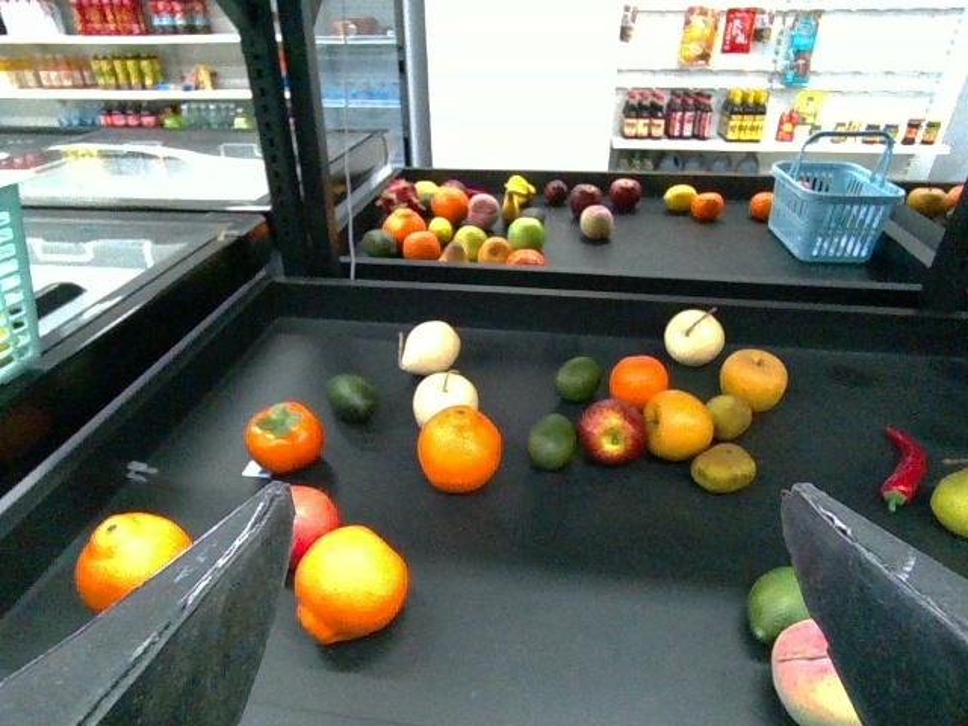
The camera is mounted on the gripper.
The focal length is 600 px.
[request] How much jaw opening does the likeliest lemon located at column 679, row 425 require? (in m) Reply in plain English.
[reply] To fit around the likeliest lemon located at column 679, row 425, the fingers should spread 0.083 m.
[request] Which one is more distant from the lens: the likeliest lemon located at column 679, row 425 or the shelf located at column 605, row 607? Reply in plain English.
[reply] Comparing how far the likeliest lemon located at column 679, row 425 and the shelf located at column 605, row 607 are from the camera, the farther is the likeliest lemon.
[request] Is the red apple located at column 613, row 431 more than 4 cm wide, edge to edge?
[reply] Yes.
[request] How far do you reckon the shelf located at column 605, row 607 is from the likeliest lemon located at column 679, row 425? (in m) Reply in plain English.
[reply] In the real scene, the shelf located at column 605, row 607 and the likeliest lemon located at column 679, row 425 are separated by 0.252 m, point to point.
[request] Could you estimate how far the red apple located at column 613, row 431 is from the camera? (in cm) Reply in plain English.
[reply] The estimated depth of the red apple located at column 613, row 431 from the camera is 72.5 cm.
